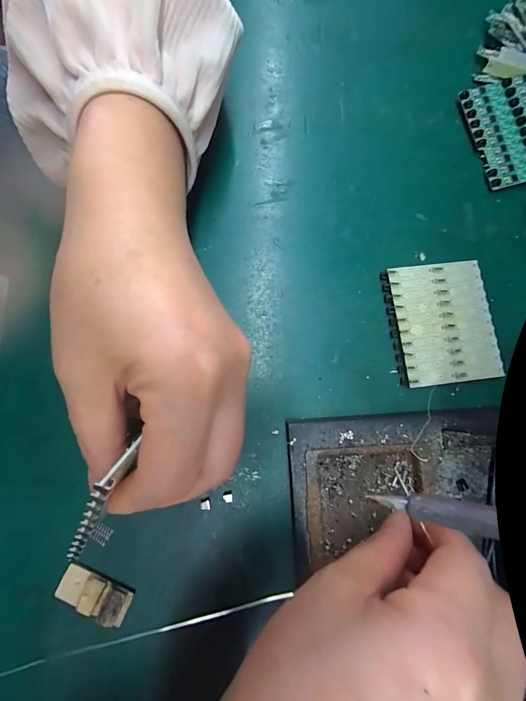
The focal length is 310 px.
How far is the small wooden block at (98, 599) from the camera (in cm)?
17.3
